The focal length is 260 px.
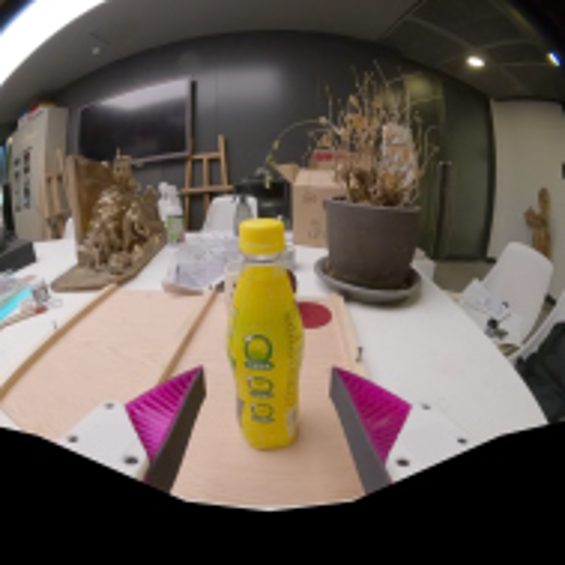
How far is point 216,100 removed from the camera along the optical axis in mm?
2098

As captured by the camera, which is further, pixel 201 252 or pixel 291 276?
pixel 201 252

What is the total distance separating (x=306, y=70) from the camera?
78.57 inches

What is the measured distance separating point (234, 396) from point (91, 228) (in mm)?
738

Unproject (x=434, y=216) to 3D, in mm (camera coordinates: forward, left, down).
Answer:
(2916, -2003, -836)

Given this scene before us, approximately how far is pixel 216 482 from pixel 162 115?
289.4cm

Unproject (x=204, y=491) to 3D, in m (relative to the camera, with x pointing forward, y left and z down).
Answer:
(0.180, 0.071, 0.203)

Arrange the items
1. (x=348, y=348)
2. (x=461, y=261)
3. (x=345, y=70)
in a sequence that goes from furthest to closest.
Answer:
(x=461, y=261)
(x=345, y=70)
(x=348, y=348)

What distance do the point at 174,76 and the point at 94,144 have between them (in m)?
1.209

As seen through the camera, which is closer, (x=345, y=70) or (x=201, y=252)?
(x=201, y=252)

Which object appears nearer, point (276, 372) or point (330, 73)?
point (276, 372)

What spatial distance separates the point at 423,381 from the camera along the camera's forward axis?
0.324 m

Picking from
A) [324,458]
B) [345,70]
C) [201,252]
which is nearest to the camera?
[324,458]

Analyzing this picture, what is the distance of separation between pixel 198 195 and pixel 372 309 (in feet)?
7.946

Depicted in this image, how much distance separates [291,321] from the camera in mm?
187

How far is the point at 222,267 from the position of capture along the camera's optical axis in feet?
2.315

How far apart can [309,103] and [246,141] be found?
76.3cm

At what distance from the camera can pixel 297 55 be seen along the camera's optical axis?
6.281 ft

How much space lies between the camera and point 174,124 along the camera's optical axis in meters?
2.107

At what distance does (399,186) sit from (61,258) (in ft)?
4.243

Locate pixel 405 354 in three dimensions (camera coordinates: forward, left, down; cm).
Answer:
(38.5, -20.2, 11.8)

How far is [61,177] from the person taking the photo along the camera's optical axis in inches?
82.92

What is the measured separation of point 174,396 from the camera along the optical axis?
12.1 centimetres
